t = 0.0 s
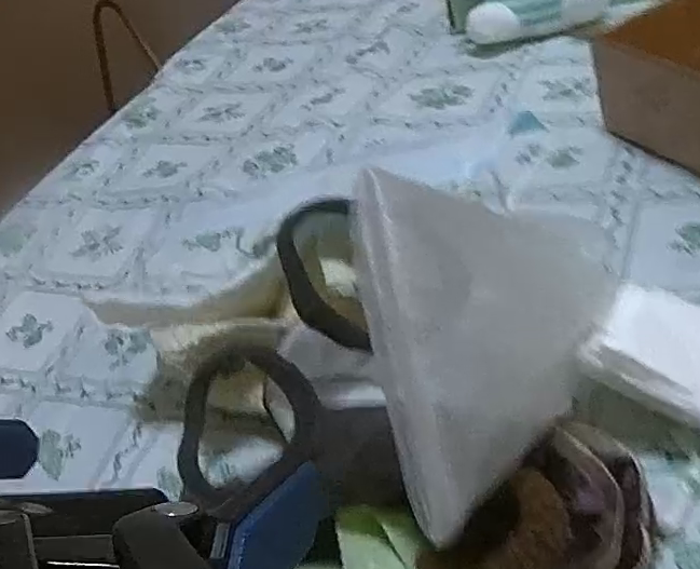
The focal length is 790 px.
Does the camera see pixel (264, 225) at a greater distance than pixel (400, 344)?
Yes

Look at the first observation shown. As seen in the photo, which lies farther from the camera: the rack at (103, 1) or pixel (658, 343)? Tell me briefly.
Farther: the rack at (103, 1)

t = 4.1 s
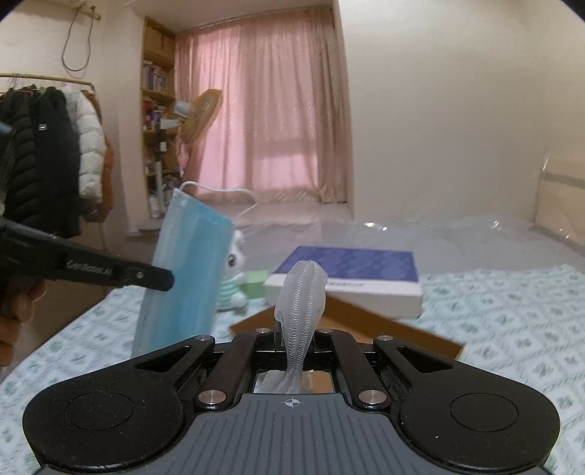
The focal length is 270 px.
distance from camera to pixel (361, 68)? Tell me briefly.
It's 115 centimeters away.

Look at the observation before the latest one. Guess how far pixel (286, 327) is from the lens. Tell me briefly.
29 centimeters from the camera.

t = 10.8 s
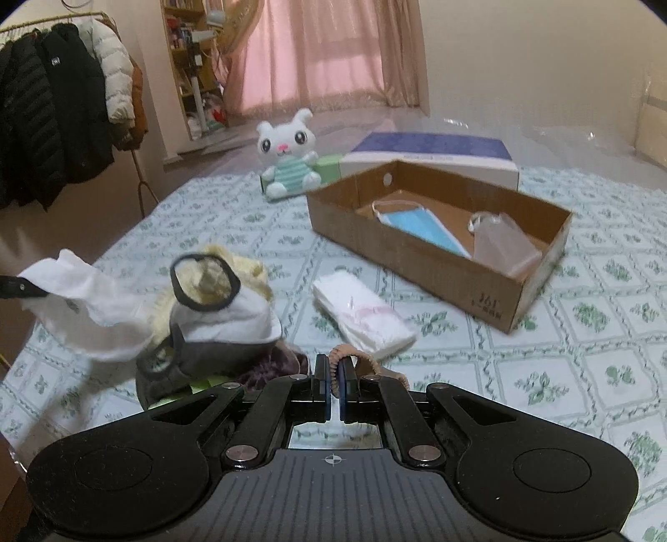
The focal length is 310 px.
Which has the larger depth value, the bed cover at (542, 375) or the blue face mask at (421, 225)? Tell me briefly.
The blue face mask is the farther one.

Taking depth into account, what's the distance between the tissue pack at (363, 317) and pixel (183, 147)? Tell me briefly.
Roughly 181 centimeters in a straight line.

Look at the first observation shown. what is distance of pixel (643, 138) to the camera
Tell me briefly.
Roughly 43 centimeters from the viewpoint.

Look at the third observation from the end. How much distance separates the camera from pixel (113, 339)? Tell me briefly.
Depth: 46 centimeters.

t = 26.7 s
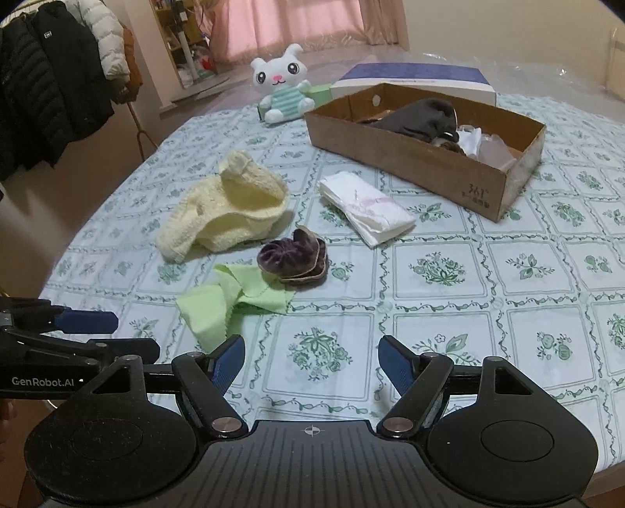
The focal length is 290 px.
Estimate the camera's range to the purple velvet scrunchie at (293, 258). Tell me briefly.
It's about 26 centimeters away.

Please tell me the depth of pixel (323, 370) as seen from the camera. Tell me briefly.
It's about 22 centimeters away.

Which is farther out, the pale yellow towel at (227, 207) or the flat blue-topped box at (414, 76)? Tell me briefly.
The flat blue-topped box, I'd say.

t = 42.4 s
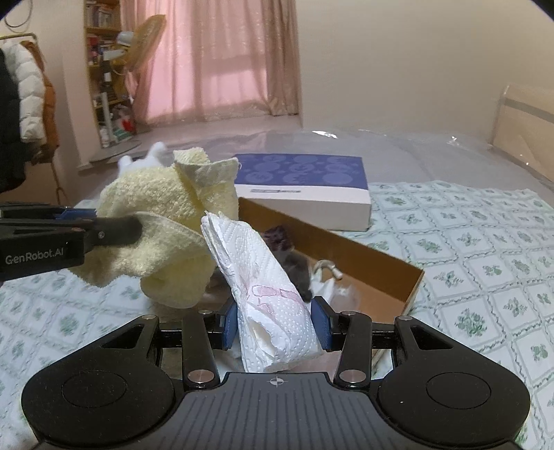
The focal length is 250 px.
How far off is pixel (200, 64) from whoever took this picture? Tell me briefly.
About 161 centimeters.

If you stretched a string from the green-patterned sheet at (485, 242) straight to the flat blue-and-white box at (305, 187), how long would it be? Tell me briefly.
About 38 centimeters apart.

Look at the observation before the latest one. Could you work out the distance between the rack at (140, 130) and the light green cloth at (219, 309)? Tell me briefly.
That's roughly 167 centimeters.

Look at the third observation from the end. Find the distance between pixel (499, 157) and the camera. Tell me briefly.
Somewhere near 52 centimeters.

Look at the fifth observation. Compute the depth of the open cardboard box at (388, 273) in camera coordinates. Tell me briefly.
Around 31 centimeters.

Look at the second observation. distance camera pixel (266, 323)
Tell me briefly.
51 centimeters from the camera.

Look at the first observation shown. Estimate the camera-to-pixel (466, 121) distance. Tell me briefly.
Roughly 53 centimeters from the viewpoint.

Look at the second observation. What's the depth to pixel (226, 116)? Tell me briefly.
Roughly 202 centimeters.

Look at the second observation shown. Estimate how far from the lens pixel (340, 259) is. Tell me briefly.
Around 73 centimeters.

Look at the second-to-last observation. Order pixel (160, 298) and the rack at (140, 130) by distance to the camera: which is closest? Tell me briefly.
Pixel (160, 298).

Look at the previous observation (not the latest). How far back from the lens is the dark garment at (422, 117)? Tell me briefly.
It's about 34 centimeters away.

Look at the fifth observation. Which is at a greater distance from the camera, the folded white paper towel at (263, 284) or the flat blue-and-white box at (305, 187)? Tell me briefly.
Probably the flat blue-and-white box.

